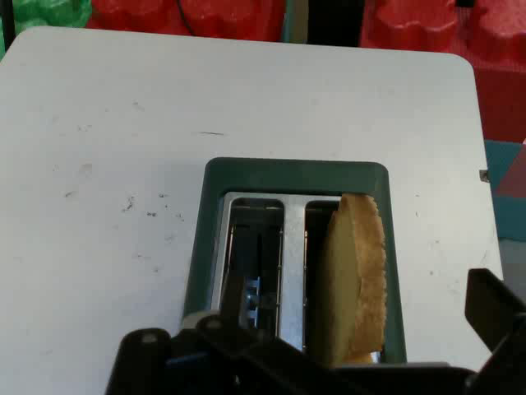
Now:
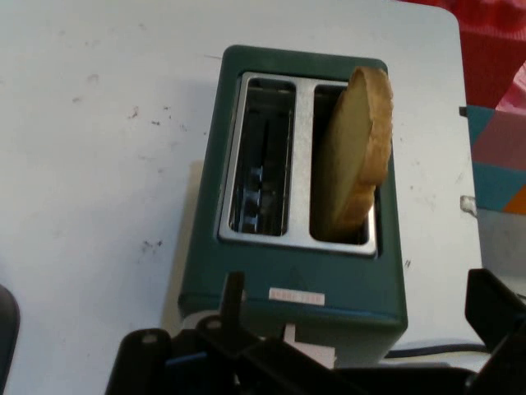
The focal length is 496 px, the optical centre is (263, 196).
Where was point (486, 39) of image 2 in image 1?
[506, 76]
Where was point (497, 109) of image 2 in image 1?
[524, 143]
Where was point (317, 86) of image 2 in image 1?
[308, 203]
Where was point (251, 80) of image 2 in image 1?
[234, 200]
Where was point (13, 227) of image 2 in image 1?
[3, 348]
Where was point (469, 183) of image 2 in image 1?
[496, 260]
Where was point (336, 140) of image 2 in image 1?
[331, 269]
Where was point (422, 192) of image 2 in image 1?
[444, 277]
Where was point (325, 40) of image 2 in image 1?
[328, 104]
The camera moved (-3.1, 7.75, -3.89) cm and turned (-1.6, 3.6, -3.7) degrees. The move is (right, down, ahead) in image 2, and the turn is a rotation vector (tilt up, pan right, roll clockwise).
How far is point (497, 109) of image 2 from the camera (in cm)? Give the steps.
Match in image 1: (524, 143)
Lens distortion: small
Without the rotation = (524, 143) rotated by (1.6, -3.6, 3.7) degrees = (489, 146)
Parallax in y = 146 - 109 = 37 px
Pixels from centre = 146 - 196 = -50 px
Depth = (focal length × move down - pixels from centre × move ahead) / parallax = (496 × 7.75 - (-50) × (-3.89)) / 37 = (3844 - 194.5) / 37 = 3649.5 / 37 = 98.6 cm
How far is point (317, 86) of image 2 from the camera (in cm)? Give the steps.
Match in image 1: (308, 203)
Lens distortion: small
Without the rotation = (308, 203) rotated by (1.6, -3.6, 3.7) degrees = (277, 191)
Parallax in y = 191 - 86 = 105 px
Pixels from centre = 191 - 196 = -5 px
Depth = (focal length × move down - pixels from centre × move ahead) / parallax = (496 × 7.75 - (-5) × (-3.89)) / 105 = (3844 - 19.45) / 105 = 3824.55 / 105 = 36.4 cm
